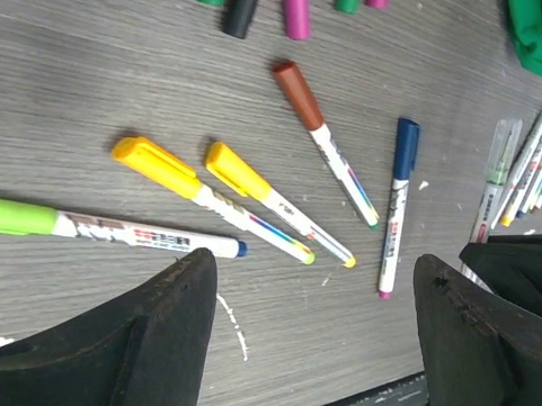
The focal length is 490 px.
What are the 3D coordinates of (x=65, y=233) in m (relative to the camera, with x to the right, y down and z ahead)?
(-0.082, 0.012, 0.207)

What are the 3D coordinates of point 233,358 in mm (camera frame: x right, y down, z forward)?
(-22, 97, 308)

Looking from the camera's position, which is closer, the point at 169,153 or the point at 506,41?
the point at 169,153

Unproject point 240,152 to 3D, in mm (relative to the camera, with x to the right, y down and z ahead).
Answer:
(-15, -26, 252)

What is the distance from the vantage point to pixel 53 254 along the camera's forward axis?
0.217 m

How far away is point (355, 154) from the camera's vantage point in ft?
0.991

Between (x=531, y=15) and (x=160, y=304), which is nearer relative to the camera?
(x=160, y=304)

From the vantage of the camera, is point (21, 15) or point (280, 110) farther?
point (280, 110)

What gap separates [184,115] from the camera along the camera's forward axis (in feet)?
0.744

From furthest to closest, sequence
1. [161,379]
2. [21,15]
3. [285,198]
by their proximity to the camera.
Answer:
1. [285,198]
2. [21,15]
3. [161,379]

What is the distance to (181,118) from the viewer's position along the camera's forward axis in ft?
0.745

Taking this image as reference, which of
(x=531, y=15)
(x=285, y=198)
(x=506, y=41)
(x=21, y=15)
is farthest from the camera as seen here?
(x=506, y=41)

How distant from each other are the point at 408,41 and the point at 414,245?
0.539 ft

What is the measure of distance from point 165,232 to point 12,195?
64 millimetres

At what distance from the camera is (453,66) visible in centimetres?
32.7

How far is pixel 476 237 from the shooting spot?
0.314m

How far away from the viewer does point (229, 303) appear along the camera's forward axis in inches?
11.30

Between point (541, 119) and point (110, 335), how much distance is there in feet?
1.472

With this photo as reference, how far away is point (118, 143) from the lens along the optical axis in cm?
21.4

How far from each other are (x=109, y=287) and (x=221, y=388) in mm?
114

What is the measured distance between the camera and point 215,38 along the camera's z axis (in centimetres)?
22.1

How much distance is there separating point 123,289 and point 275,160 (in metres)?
0.101

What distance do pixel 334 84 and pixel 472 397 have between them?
212 millimetres
